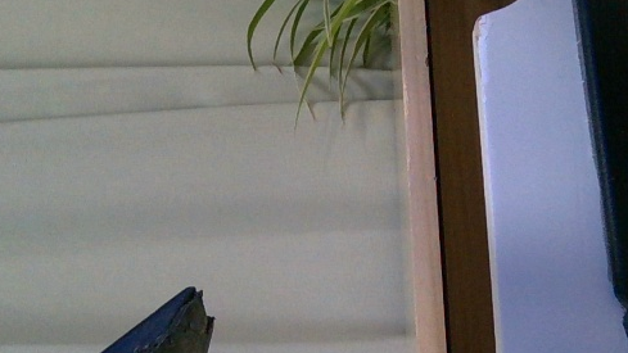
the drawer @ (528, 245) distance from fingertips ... 3.5 centimetres
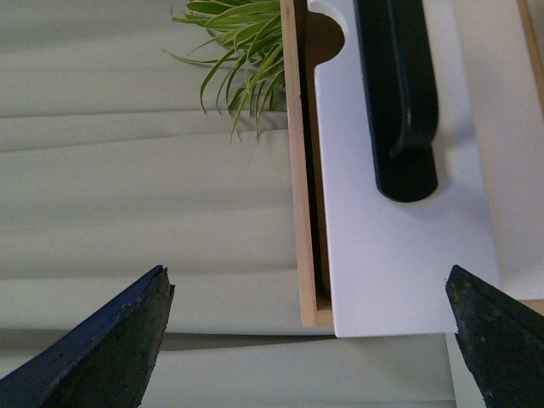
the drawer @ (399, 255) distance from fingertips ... 7.6 centimetres
